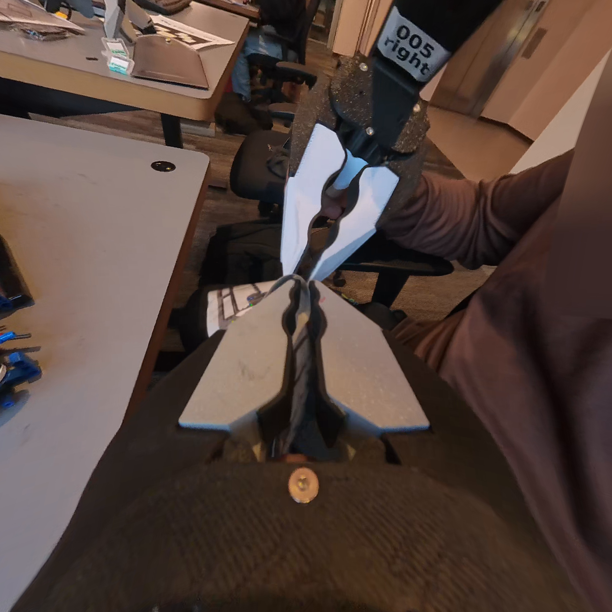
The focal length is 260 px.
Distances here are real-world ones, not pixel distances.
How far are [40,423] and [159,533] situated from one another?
208mm

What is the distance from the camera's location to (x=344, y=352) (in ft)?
0.28

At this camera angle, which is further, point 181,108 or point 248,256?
point 248,256

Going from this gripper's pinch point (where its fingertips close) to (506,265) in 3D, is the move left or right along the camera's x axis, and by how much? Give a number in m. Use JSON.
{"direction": "right", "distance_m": 0.216}

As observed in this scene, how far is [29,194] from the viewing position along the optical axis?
0.31 metres

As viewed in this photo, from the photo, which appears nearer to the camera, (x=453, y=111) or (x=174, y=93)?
(x=174, y=93)

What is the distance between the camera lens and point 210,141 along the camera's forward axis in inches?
77.91

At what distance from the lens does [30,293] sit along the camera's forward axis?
0.752 feet

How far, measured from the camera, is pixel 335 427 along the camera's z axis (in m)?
0.07

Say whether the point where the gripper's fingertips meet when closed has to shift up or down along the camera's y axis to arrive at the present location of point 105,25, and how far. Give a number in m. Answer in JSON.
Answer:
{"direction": "up", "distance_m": 0.477}

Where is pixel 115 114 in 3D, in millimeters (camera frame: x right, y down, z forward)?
(-1330, -1338, 1796)

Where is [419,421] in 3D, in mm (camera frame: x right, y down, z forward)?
(29, 29, 65)

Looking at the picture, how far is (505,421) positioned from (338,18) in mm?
7399

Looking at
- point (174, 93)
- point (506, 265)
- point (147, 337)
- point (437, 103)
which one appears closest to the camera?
point (147, 337)

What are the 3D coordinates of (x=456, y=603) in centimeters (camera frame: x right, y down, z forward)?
(2.2, 4.3, 3.7)

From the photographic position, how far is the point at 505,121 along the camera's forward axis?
16.086ft

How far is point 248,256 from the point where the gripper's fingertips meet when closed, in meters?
0.58

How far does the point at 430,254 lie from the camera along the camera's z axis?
401 mm

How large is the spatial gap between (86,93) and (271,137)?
86.2 centimetres

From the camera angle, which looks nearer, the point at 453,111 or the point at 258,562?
the point at 258,562

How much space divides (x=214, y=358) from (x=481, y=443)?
0.08 meters

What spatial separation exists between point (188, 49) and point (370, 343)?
2.358 feet

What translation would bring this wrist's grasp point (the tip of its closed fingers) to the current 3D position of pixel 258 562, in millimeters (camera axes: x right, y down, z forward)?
(-7, 56, -111)

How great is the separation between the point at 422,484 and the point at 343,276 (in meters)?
1.27

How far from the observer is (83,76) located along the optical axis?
37.5 cm

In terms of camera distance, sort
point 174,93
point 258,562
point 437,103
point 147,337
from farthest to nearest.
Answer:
1. point 437,103
2. point 174,93
3. point 147,337
4. point 258,562

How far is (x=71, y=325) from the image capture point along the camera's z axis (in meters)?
0.22
